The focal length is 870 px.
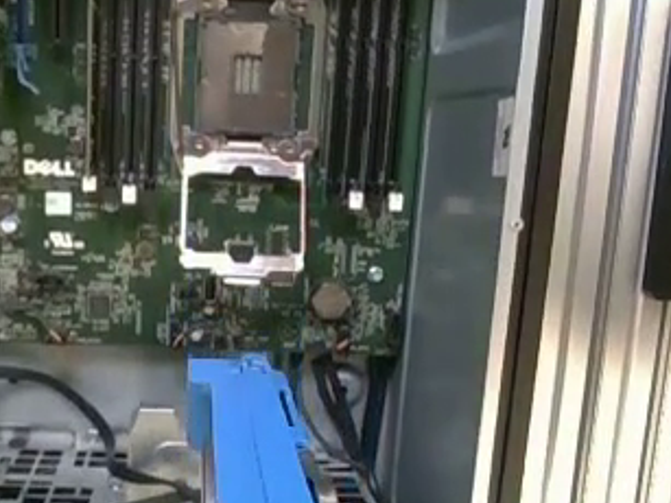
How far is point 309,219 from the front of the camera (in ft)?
1.540

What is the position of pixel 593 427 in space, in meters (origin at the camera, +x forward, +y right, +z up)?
(0.545, 0.153, -0.107)

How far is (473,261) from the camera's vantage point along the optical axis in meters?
0.371

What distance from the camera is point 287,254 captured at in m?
0.464

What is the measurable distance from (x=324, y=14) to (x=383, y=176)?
0.088 m

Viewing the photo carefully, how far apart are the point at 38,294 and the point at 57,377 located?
0.169ft

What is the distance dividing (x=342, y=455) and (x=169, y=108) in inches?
8.69

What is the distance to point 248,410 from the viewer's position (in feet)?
0.678

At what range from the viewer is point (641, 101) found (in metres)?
0.525

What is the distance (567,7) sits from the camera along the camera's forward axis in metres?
0.323

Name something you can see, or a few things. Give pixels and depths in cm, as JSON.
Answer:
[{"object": "motherboard", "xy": [127, 82], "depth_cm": 44.1}]

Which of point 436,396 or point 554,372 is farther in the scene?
point 554,372

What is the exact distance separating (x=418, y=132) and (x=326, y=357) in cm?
13.2

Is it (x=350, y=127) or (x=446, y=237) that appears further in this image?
(x=350, y=127)

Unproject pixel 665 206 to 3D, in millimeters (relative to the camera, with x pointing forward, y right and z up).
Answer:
(529, 184, 24)

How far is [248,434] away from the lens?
0.191m

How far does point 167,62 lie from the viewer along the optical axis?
0.444 m

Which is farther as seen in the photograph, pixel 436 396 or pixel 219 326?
pixel 219 326
